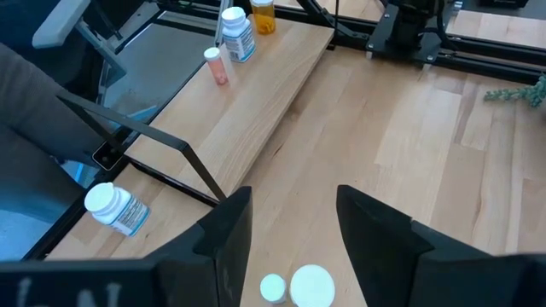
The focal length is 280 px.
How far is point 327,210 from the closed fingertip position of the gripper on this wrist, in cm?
29.7

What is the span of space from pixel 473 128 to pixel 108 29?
9.049 ft

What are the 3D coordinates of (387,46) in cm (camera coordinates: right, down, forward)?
(22.2, -20.1, 52.4)

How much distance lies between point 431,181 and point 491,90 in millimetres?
219

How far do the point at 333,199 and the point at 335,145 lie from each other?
0.310ft

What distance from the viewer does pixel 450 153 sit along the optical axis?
16.24 inches

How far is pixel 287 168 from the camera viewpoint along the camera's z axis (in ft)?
1.431

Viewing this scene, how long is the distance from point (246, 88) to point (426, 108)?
312 mm

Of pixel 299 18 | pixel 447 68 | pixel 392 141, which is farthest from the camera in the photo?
pixel 299 18

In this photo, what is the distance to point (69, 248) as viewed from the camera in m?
0.410

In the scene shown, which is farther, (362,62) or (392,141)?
(362,62)

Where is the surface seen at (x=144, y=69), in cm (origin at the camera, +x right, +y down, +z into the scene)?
(-94.8, -61.2, 204.1)

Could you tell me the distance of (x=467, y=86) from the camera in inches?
18.86

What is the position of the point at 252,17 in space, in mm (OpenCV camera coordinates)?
(-44, -297, 608)

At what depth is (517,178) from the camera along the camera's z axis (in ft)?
1.242

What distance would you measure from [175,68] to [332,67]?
1.707 metres

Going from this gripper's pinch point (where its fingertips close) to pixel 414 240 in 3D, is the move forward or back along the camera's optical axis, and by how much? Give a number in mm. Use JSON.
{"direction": "back", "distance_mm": 46}

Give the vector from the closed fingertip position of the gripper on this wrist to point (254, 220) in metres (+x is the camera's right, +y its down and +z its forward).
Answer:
(-0.035, 0.080, 0.287)

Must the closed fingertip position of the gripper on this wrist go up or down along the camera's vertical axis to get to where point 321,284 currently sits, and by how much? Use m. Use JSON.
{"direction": "down", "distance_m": 0.117}

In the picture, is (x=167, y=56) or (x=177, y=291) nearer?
(x=177, y=291)

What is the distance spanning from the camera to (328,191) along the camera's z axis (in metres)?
0.406

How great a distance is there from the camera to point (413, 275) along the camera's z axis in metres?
0.060

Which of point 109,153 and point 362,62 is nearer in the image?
point 109,153

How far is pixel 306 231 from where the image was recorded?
37.8cm

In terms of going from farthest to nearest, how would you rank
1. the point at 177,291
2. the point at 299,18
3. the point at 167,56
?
the point at 167,56, the point at 299,18, the point at 177,291

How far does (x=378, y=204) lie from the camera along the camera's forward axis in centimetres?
8.6

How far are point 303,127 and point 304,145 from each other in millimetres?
37
